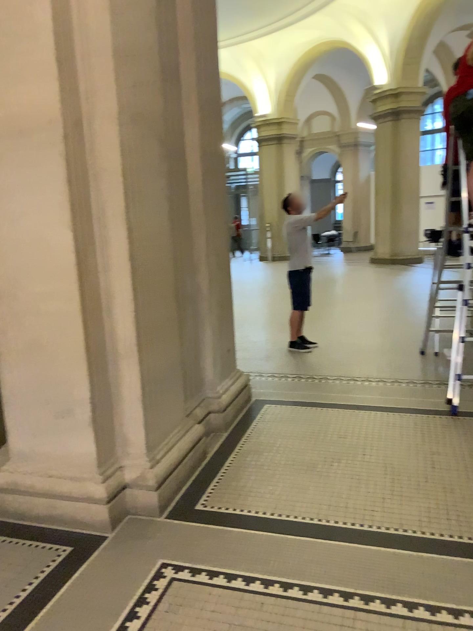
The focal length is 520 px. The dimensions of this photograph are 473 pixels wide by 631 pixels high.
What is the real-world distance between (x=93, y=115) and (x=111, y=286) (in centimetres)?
82

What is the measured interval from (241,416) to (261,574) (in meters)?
1.82

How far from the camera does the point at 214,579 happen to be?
2.20 meters

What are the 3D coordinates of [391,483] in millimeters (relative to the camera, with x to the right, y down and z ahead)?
(851, 935, 2889)

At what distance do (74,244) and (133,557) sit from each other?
1461 millimetres

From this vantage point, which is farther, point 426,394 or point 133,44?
point 426,394

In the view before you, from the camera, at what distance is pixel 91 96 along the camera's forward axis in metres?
2.50

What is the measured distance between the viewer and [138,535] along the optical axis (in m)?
2.54

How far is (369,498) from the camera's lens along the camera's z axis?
9.02 ft

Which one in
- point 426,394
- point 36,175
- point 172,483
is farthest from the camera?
point 426,394

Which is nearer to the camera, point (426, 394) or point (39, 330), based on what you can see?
point (39, 330)

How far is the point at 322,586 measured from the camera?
6.97 feet

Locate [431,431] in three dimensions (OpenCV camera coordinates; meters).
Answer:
(1.31, 0.79, 3.53)

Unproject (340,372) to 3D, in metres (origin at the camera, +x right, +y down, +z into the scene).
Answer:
(0.95, 0.54, 4.84)

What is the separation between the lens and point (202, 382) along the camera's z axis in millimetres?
3645

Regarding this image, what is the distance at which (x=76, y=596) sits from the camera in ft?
6.99

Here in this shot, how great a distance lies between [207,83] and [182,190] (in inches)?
33.2

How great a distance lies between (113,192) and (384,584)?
212 cm

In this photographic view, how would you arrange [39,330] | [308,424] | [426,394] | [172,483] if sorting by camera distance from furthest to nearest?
[426,394], [308,424], [172,483], [39,330]

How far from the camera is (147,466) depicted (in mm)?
2795

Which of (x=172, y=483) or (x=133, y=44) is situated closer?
(x=133, y=44)

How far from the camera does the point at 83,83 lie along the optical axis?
2.48 m

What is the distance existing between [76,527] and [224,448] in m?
1.11
